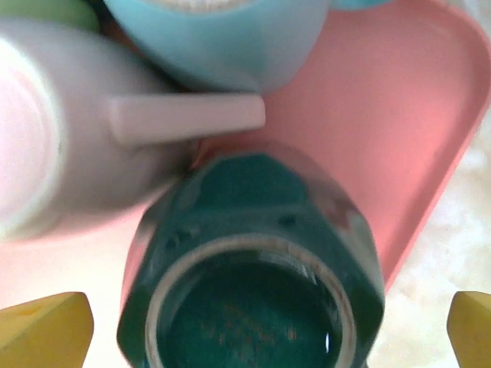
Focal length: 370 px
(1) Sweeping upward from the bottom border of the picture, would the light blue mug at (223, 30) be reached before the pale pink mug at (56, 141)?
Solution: No
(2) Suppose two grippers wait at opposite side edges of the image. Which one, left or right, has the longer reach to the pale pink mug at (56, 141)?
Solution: Right
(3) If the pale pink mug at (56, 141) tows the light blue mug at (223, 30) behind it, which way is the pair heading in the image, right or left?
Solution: Left
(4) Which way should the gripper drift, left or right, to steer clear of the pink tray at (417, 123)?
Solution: Left
